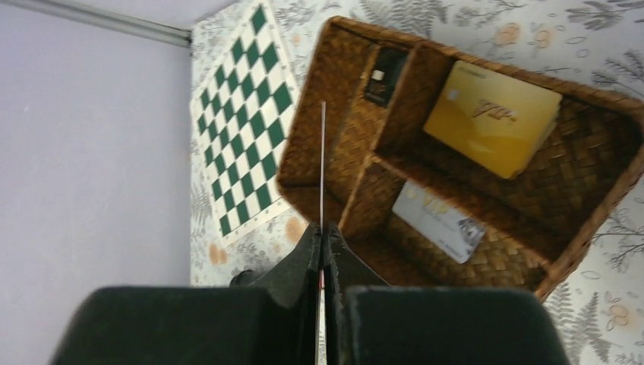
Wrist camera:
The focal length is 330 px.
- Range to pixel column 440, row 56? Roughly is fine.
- 26 cm.
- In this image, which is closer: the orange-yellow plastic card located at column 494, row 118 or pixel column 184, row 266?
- The orange-yellow plastic card located at column 494, row 118.
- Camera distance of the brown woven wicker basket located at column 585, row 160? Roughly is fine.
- 23 cm.
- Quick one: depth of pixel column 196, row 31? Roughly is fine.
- 68 cm.
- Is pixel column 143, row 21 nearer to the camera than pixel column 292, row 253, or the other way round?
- Pixel column 292, row 253.
